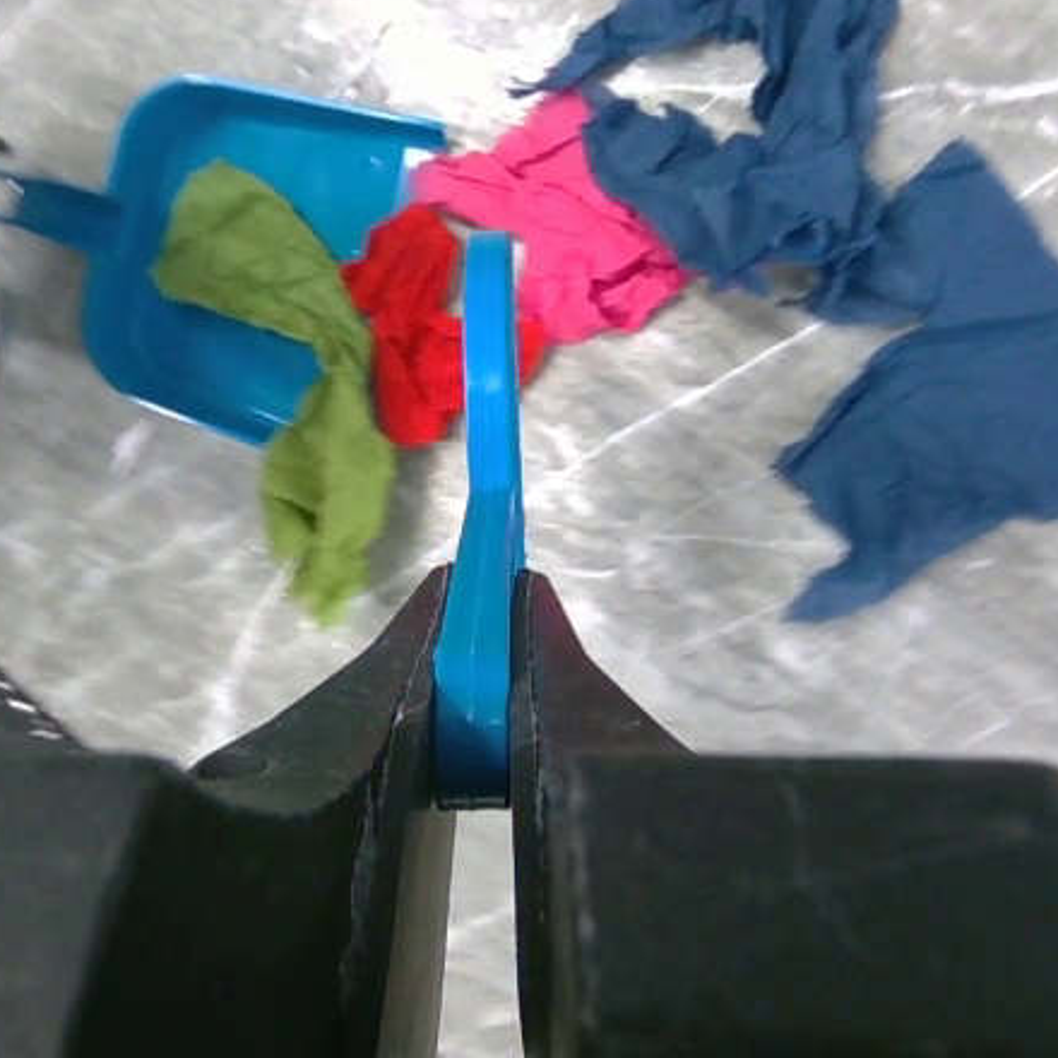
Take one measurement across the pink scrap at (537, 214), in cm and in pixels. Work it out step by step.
Actual span ≈ 7.3 cm
Edge pixels: (496, 144), (605, 328)
Apparent span = sqrt((605 - 496)^2 + (328 - 144)^2) = 214 px
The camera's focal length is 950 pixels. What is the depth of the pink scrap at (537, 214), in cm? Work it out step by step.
Depth = focal length * actual span / apparent span = 950 * 7.3 / 214 = 32.4 cm
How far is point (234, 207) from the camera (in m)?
0.339
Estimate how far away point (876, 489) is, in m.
0.303
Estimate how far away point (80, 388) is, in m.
0.370
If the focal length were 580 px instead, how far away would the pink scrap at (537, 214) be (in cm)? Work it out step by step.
Depth = focal length * actual span / apparent span = 580 * 7.3 / 214 = 19.8 cm
